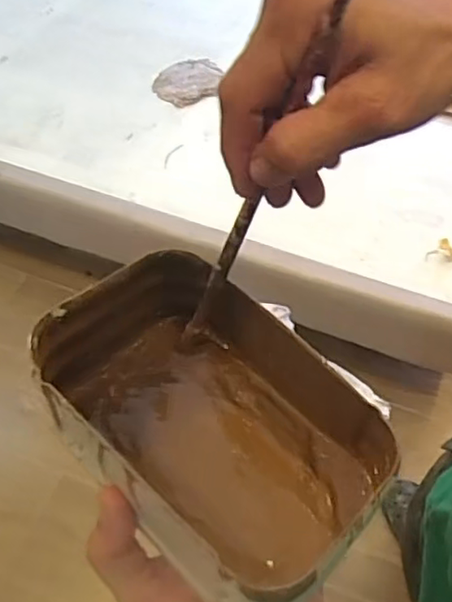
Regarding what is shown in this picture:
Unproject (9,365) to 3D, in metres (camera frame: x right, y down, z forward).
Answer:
(-0.514, 0.146, 1.647)

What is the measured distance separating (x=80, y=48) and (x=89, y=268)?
57.7 cm

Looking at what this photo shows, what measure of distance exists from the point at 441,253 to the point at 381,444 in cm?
98.0

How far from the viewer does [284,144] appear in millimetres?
223

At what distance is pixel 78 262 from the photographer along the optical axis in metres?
1.730

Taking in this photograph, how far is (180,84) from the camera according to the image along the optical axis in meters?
1.548

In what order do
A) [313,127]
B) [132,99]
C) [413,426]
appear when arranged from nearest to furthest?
1. [313,127]
2. [413,426]
3. [132,99]

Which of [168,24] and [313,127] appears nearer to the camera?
[313,127]

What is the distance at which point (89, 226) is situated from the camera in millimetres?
1413

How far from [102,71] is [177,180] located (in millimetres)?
408

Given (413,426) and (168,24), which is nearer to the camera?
(413,426)

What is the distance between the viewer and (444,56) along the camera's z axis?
215 mm

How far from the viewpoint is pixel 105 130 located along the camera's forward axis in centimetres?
151.2

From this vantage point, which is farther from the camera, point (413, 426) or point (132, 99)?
point (132, 99)

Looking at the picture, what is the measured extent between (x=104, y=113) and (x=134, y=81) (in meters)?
0.123

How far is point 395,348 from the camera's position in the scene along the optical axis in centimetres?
126.8

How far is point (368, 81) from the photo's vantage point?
20.9 centimetres

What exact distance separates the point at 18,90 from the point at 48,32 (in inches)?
8.62

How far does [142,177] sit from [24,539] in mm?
824

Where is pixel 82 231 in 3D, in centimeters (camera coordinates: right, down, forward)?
(-31.0, -16.4, 144.2)

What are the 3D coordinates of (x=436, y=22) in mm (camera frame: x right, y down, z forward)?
(79, -106, 213)

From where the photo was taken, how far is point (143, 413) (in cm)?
38.2

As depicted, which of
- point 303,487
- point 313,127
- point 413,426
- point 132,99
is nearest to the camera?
point 313,127
